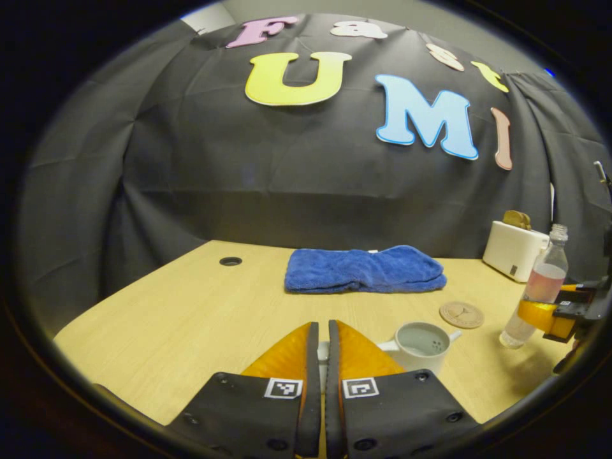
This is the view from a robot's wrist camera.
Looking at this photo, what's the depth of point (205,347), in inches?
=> about 7.7 inches
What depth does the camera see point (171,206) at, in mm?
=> about 578 millimeters
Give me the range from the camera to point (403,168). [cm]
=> about 53.5 centimeters
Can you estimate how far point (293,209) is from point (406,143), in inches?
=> about 16.3 inches
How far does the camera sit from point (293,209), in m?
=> about 0.586 meters
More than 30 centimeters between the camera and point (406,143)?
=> yes
